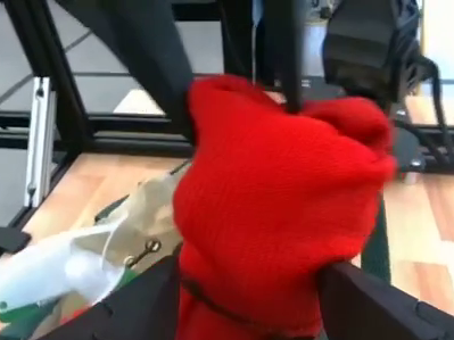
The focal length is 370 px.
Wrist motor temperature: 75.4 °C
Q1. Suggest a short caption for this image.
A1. Gripper with a red fabric item

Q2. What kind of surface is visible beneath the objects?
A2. A light wooden surface

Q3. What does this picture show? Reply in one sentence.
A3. A dark gripper is close to a bunched-up red cloth item above a wooden surface, with a white bag-like item to the left and black frame bars behind.

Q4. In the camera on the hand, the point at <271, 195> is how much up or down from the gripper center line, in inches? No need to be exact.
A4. 1 up

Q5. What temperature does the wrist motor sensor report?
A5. 75.4 °C

